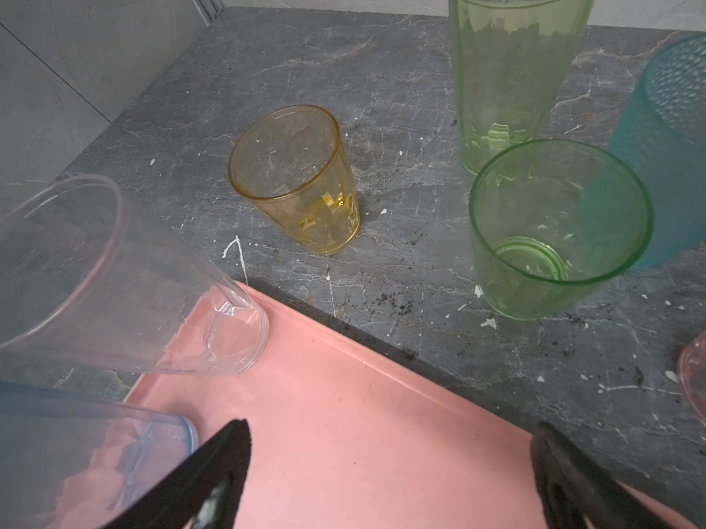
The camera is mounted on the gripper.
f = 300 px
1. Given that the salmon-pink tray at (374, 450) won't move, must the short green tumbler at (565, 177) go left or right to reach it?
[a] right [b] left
b
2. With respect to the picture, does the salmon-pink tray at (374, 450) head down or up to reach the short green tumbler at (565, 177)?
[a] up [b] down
a
